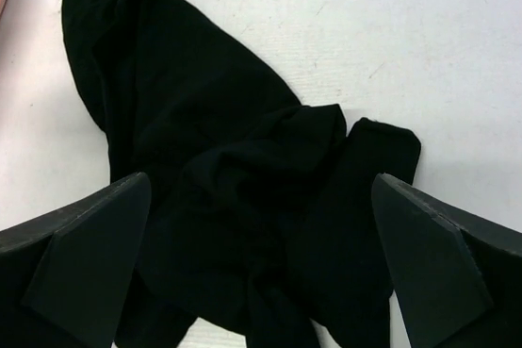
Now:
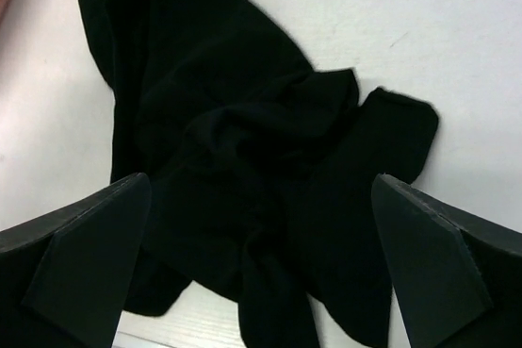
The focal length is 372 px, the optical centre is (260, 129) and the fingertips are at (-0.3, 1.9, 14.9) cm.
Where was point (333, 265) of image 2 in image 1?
[334, 292]
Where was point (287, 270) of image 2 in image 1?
[292, 301]
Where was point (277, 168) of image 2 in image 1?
[273, 202]
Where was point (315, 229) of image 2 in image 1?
[315, 259]
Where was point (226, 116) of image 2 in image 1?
[223, 157]
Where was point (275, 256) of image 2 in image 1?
[279, 288]
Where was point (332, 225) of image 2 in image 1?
[330, 254]
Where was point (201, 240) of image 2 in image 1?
[206, 278]
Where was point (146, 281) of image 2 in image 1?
[153, 322]
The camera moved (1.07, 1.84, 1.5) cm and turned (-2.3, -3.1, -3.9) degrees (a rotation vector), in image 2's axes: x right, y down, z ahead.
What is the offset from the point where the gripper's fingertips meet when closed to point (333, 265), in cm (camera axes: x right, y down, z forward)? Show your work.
In image 1: (334, 292)
Lens distortion: small
Corrected for the turn = (334, 292) rotated by (2.3, 3.1, 3.9) degrees = (343, 282)
Shift in y = 282 - 265 = 17 px
Pixels from centre = 282 - 129 = 153 px
Depth = (focal length * move down - pixels from centre * move ahead) / shift = (372 * 1.84 - 153 * 1.5) / 17 = (684.48 - 229.5) / 17 = 454.98 / 17 = 26.8 cm
Right of the camera = (x - centre x) * depth / focal length = (333 - 260) * 26.8 / 372 = 5.3 cm
Down from the camera = (y - centre y) * depth / focal length = (265 - 129) * 26.8 / 372 = 9.8 cm
Offset = (right, down, depth) - fingertips = (5.3, 9.8, 26.8) - (-0.3, 1.9, 14.9) = (5.6, 7.9, 11.9) cm
Between the fingers? no
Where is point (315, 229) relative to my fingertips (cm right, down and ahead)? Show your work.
In image 1: (315, 259)
Lens distortion: small
Corrected for the turn = (315, 259) rotated by (2.3, 3.1, 3.9) degrees = (326, 248)
Shift in y = 248 - 229 = 19 px
Pixels from centre = 248 - 129 = 119 px
Depth = (focal length * move down - pixels from centre * move ahead) / shift = (372 * 1.84 - 119 * 1.5) / 19 = (684.48 - 178.5) / 19 = 505.98 / 19 = 26.6 cm
Right of the camera = (x - centre x) * depth / focal length = (315 - 260) * 26.6 / 372 = 3.9 cm
Down from the camera = (y - centre y) * depth / focal length = (229 - 129) * 26.6 / 372 = 7.2 cm
Offset = (right, down, depth) - fingertips = (3.9, 7.2, 26.6) - (-0.3, 1.9, 14.9) = (4.2, 5.3, 11.7) cm
Between the fingers? no
